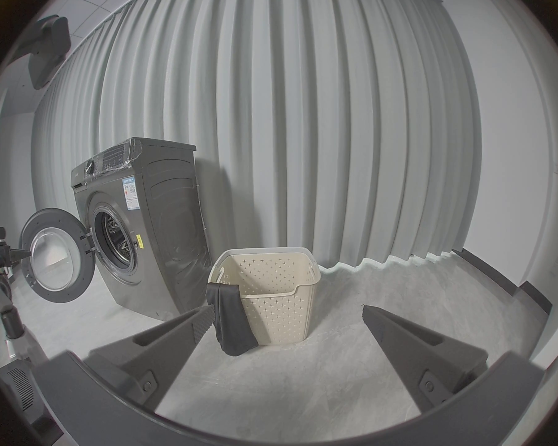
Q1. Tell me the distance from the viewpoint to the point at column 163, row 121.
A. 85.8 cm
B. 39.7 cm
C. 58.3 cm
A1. A.

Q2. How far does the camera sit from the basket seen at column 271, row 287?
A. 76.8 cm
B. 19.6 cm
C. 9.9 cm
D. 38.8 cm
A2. A.

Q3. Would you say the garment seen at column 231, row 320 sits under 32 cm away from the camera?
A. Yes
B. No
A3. B.

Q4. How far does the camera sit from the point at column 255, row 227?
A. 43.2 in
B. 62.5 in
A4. A.

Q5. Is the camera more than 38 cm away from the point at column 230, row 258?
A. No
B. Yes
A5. B.

